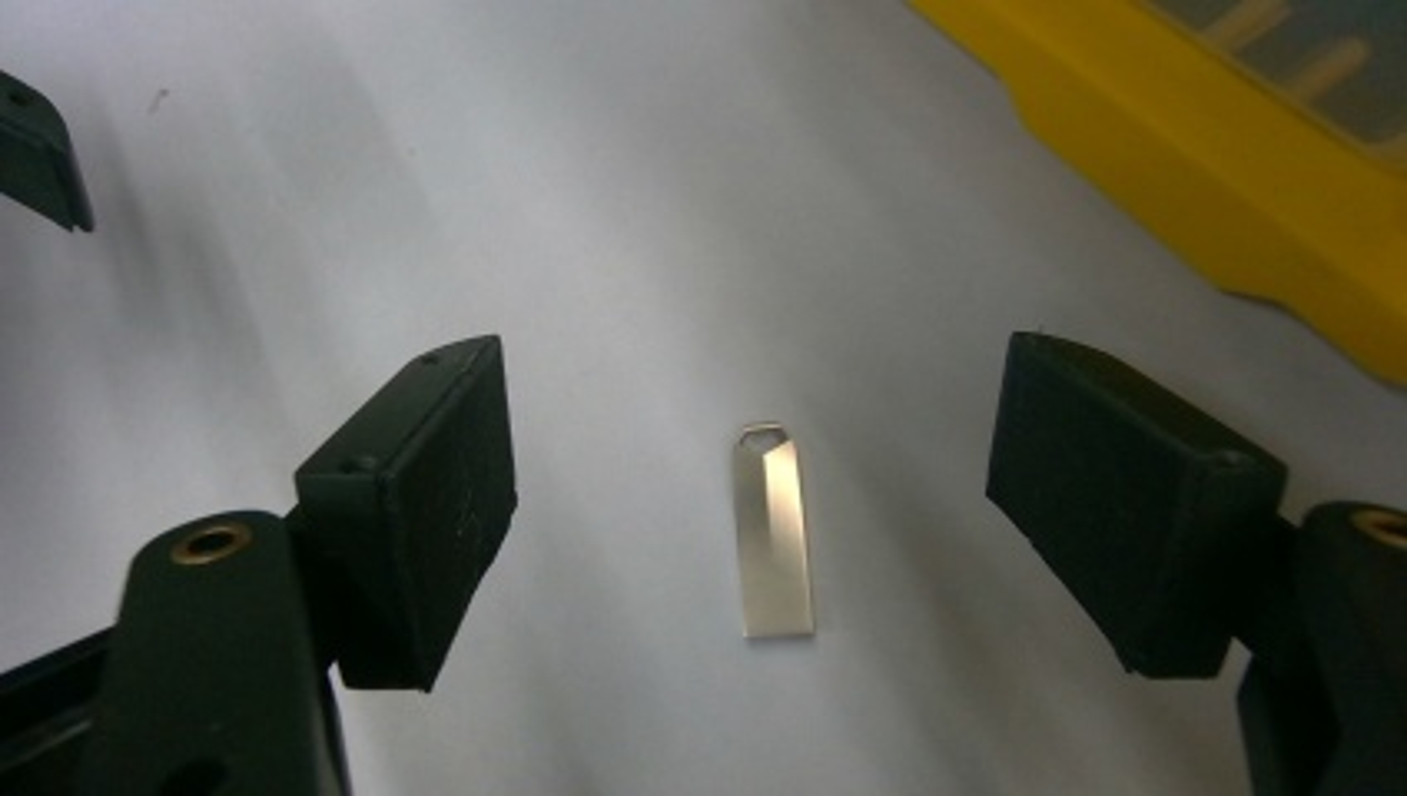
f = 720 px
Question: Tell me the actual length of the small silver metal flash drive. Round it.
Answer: 0.04 metres

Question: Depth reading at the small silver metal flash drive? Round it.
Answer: 0.13 metres

